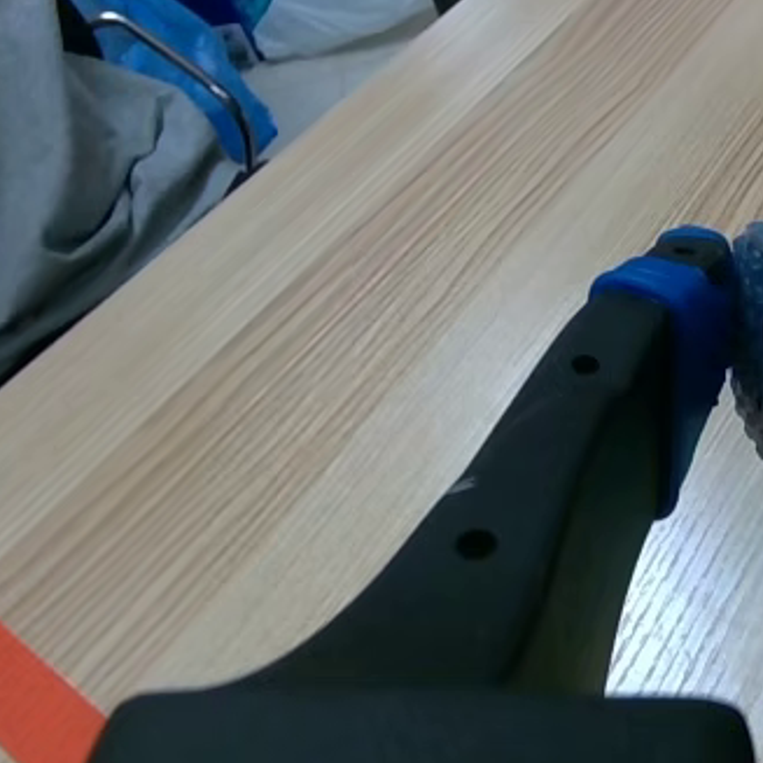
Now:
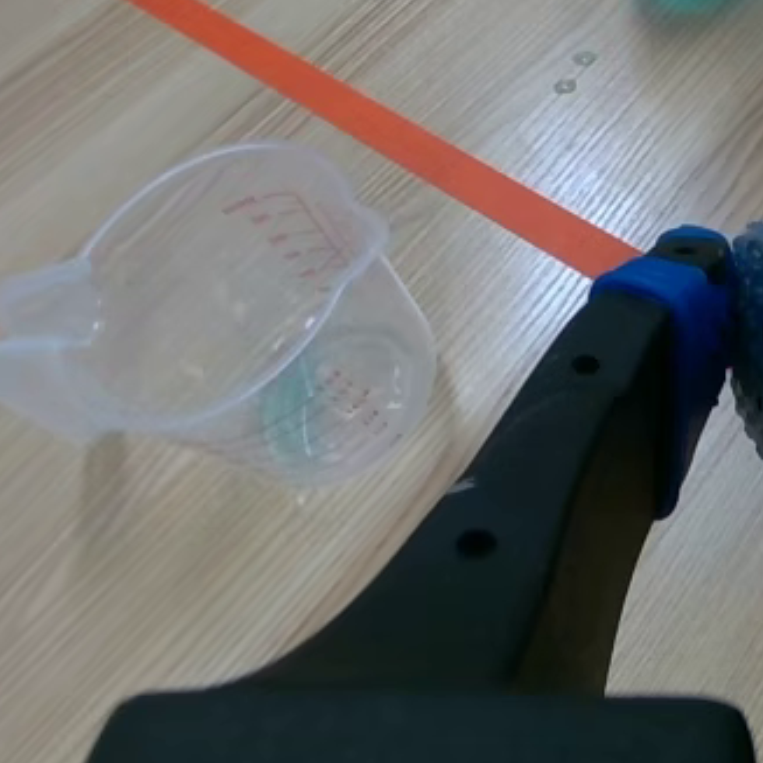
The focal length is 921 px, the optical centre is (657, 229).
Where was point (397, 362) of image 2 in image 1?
out of view
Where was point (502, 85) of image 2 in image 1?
out of view
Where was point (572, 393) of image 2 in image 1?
on the gripper
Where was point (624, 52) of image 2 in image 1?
out of view
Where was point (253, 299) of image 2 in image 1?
out of view
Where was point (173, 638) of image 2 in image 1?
out of view
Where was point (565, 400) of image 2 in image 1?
on the gripper
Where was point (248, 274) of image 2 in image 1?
out of view
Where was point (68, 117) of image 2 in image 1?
out of view
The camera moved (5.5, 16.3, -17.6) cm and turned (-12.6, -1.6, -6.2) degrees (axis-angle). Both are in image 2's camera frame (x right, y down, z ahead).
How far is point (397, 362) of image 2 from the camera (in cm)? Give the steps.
Same point in image 1: out of view, so can't triangulate
Depth by eye ≈ 29.6 cm
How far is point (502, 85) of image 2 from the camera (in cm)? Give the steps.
Same point in image 1: out of view, so can't triangulate
Depth by eye ≈ 40.7 cm
